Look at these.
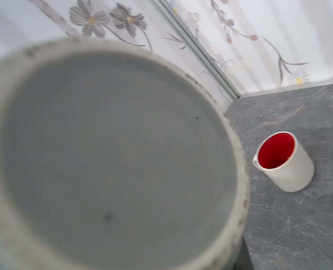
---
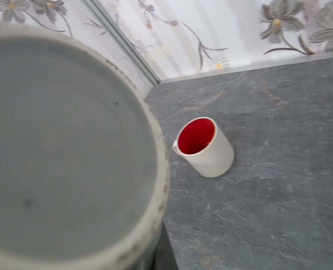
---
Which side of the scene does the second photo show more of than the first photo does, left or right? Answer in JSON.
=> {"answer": "right"}
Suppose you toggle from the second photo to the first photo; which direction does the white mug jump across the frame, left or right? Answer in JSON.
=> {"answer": "right"}
